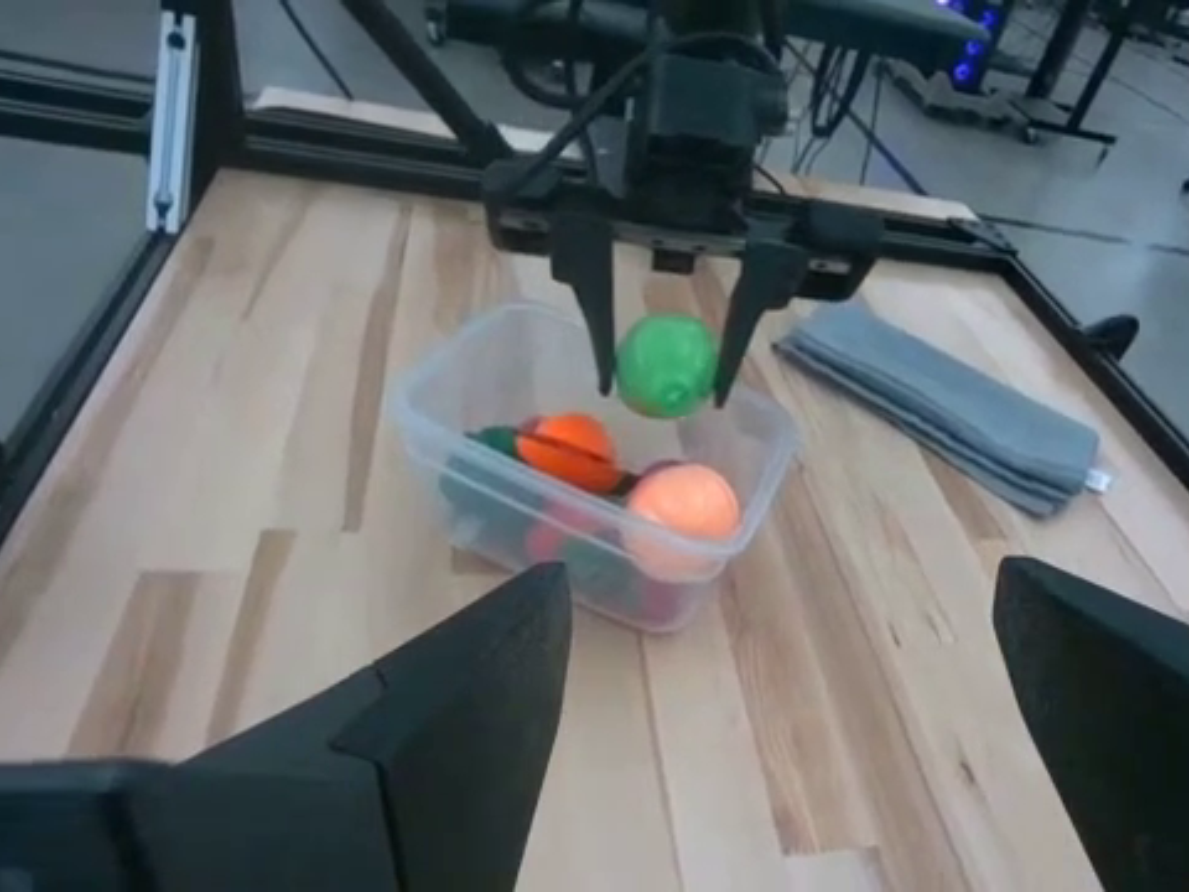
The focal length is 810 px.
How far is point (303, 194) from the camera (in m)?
0.618
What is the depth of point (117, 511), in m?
0.368
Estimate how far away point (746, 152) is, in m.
0.338
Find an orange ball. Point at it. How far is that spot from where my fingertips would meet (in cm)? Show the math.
Where the fingertips would meet: at (786, 589), depth ≈ 10.9 cm
Orange ball: at (566, 447), depth ≈ 37.2 cm
Forward = object depth - fingertip depth = 37.2 - 10.9 = 26.3 cm
Right of the fingertips ≈ -7.6 cm
Down from the fingertips ≈ -2.1 cm
Straight-line distance = sqrt(forward^2 + right^2 + down^2) = sqrt(26.3^2 + (-7.6)^2 + (-2.1)^2) = 27.5 cm
